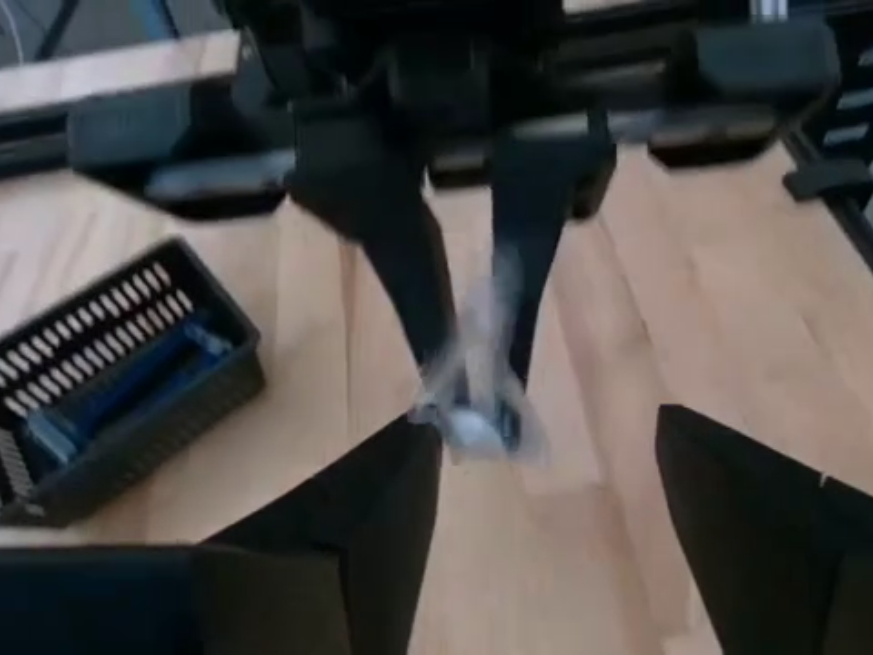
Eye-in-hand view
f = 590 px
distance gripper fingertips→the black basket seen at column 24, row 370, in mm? about 367 mm
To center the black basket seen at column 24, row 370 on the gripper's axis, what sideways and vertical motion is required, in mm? left by 287 mm / down by 80 mm
